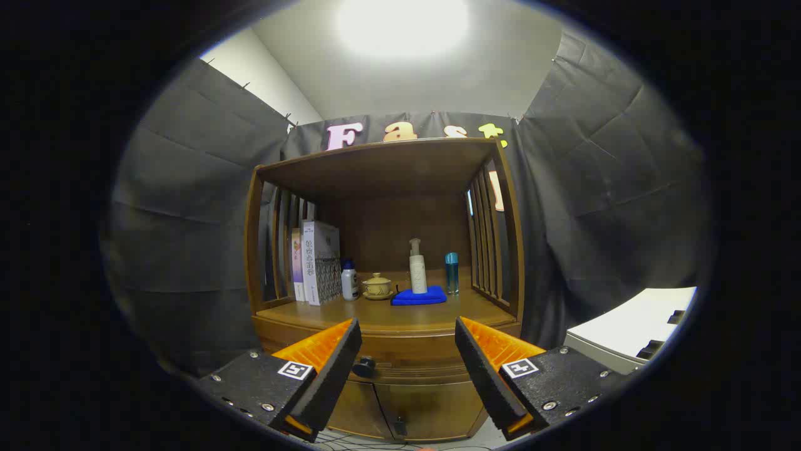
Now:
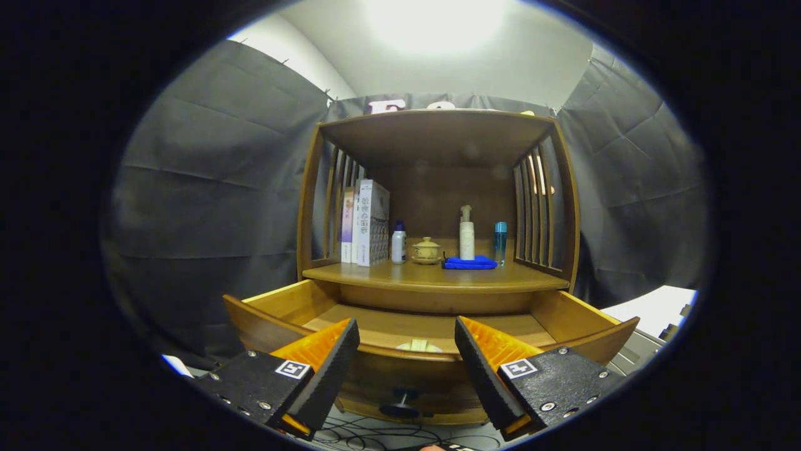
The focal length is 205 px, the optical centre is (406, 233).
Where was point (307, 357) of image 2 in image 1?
on the gripper
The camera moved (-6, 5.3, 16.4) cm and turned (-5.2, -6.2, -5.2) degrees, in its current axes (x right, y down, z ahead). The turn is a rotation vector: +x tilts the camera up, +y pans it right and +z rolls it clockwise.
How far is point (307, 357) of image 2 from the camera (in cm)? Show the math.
In image 1: it moves with the camera, so can't triangulate
Depth by eye ~ 8.3 cm
